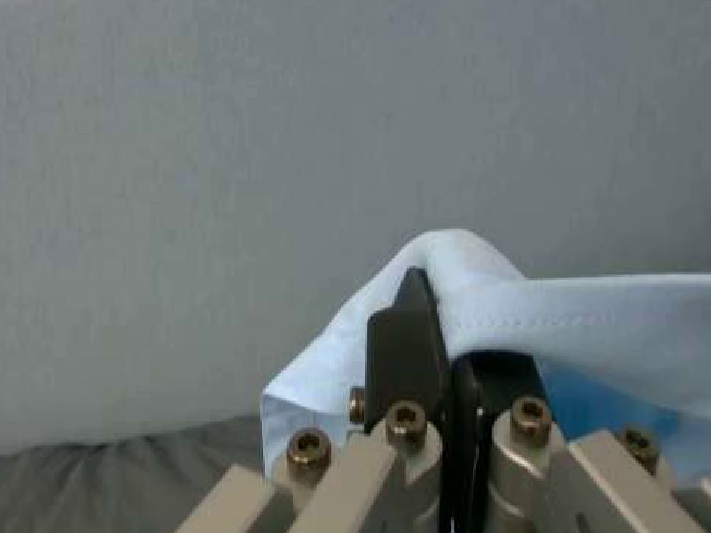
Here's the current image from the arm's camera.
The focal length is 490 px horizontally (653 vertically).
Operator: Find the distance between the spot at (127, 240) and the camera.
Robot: 42.1 centimetres
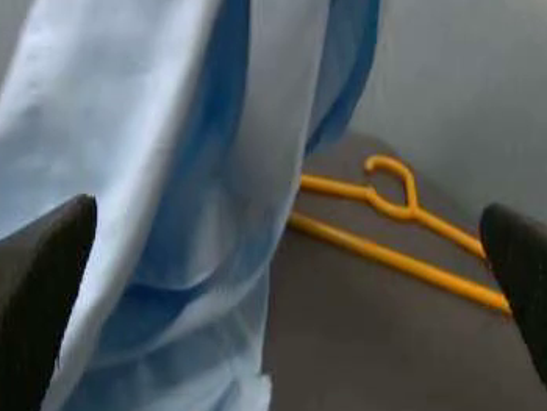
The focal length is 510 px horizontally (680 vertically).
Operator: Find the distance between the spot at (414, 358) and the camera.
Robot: 40.5 centimetres
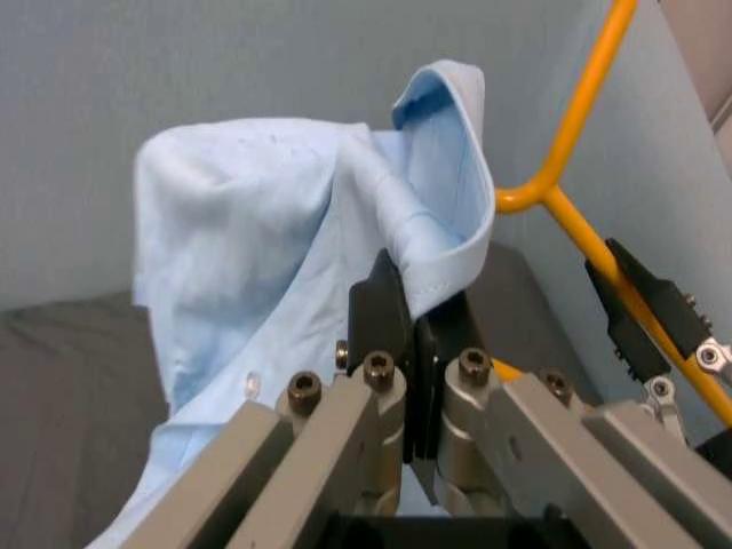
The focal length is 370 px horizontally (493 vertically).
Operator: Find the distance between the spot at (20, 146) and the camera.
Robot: 43.2 centimetres
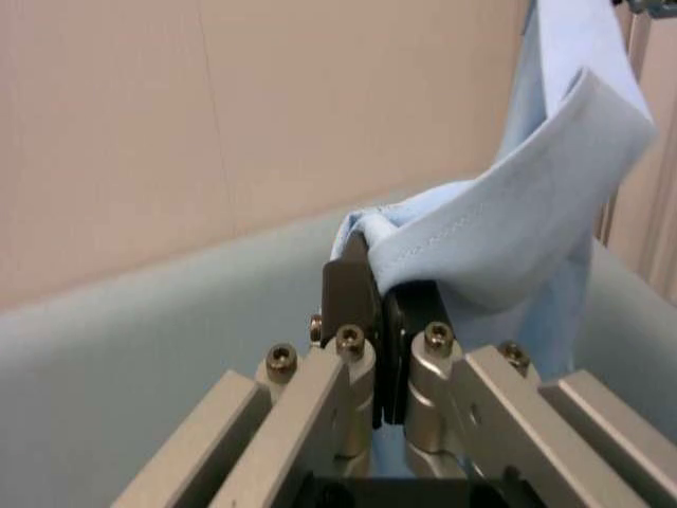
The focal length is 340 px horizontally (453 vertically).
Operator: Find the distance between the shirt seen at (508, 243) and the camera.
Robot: 11.4 centimetres
